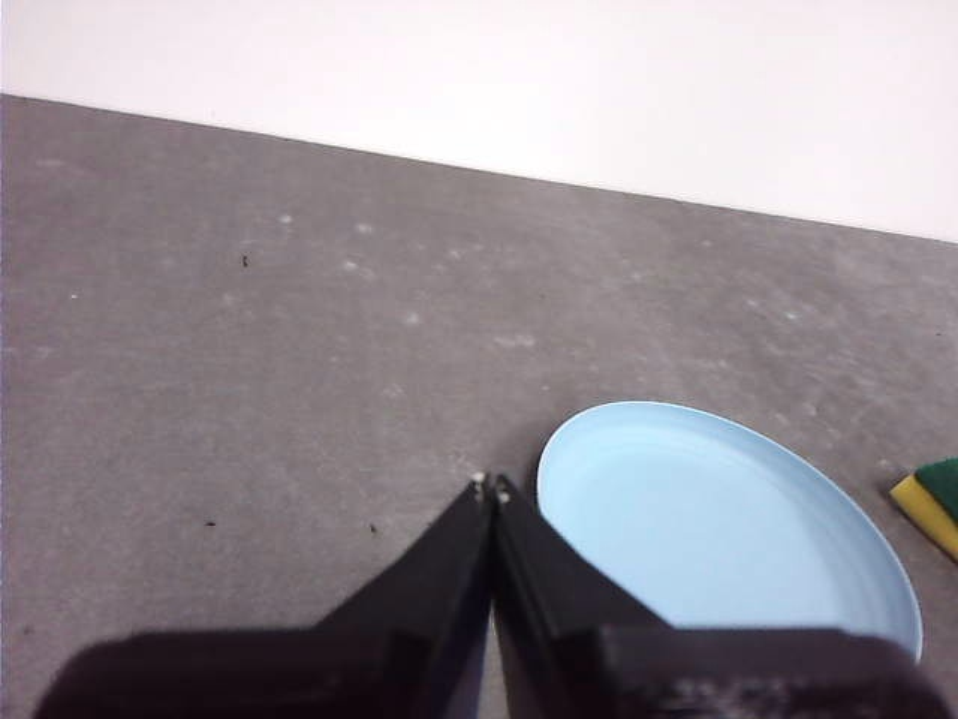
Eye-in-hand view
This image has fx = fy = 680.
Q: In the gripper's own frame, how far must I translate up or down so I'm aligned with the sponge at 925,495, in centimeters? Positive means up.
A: -15.8
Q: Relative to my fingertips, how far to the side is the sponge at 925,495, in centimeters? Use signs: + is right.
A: 27.4
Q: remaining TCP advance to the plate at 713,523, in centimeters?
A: 21.7
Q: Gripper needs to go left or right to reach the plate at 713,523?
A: right
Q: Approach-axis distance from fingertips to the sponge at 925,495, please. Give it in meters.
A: 0.259
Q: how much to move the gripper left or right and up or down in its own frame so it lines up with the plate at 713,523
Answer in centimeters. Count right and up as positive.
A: (12.7, -15.2)
